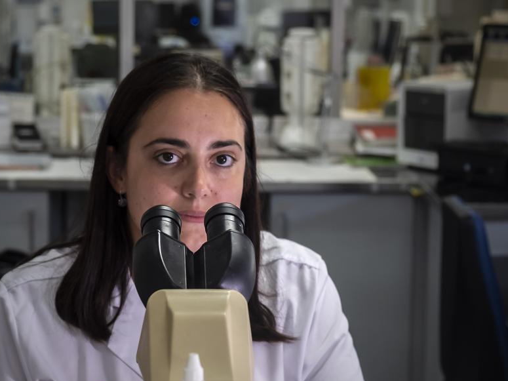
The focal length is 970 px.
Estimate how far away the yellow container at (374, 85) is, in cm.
442.2
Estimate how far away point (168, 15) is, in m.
5.371
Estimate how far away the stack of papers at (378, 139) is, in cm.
381.6
